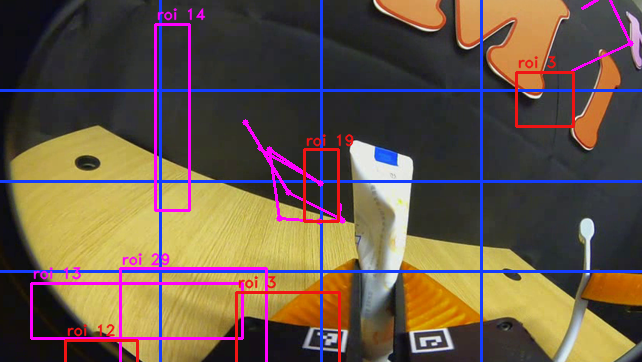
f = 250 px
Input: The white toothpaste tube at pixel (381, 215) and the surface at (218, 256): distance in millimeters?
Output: 235
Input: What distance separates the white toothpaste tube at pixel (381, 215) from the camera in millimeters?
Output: 122
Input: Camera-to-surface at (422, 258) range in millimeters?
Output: 407
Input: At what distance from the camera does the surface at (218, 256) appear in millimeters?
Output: 273
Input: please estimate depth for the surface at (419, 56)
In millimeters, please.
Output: 316
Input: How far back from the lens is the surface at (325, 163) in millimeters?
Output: 411
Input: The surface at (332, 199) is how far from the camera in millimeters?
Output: 441
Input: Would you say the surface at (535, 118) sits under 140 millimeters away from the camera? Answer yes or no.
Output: no
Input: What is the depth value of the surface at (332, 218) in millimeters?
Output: 459
